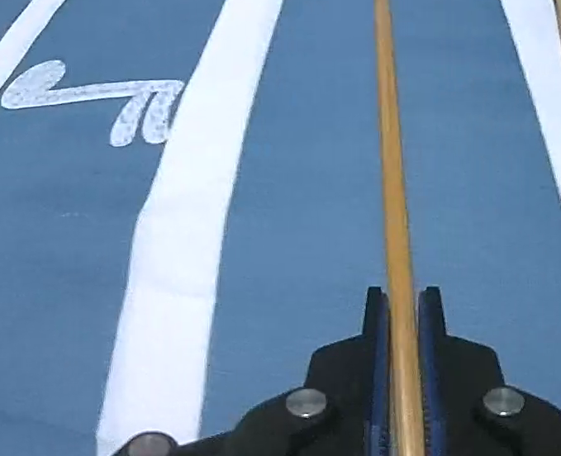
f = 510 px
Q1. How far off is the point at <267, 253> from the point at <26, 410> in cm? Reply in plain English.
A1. About 8.7 cm, straight-line.

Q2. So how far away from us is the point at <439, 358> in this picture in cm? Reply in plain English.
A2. Roughly 9.3 cm from the viewpoint.

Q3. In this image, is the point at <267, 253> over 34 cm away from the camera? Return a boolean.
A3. False

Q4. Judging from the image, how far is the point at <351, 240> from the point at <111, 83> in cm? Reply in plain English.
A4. About 12.4 cm.

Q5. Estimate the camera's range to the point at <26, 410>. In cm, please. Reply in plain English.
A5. That's 12.7 cm.

